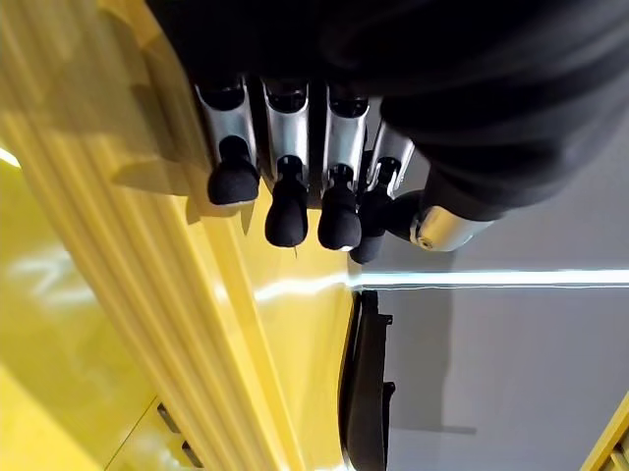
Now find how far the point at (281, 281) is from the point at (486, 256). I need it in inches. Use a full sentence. As the crow flies, the point at (486, 256) to the point at (281, 281) is 31.9 inches.
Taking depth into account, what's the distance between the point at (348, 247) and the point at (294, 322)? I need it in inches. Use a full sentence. The 3D distance between the point at (348, 247) and the point at (294, 322) comes to 3.6 inches.
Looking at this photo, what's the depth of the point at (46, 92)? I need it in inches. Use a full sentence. From where the picture was taken, the point at (46, 92) is about 3.0 inches away.
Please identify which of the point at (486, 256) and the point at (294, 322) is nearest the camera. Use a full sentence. The nearer to the camera, of the point at (486, 256) and the point at (294, 322), is the point at (294, 322).
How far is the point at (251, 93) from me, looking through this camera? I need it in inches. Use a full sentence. From where the picture was taken, the point at (251, 93) is about 3.8 inches away.
